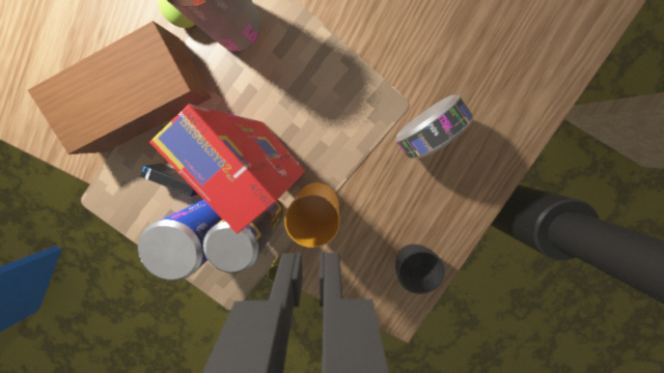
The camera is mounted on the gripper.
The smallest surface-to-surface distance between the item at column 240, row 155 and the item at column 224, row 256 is 1.7cm.
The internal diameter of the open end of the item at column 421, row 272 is 5.8cm.
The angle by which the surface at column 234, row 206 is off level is 0°.
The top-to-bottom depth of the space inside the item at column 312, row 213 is 7.9cm.
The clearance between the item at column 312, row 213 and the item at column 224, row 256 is 1.7cm.
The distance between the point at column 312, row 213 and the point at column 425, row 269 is 18.5cm.
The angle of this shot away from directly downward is 10°.
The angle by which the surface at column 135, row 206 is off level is 0°.
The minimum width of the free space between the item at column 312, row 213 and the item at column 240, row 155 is 1.6cm.
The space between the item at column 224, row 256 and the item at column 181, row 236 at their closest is 0.9cm.
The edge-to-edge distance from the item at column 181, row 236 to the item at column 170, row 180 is 1.0cm.
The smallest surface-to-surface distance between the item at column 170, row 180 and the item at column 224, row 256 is 6.6cm.
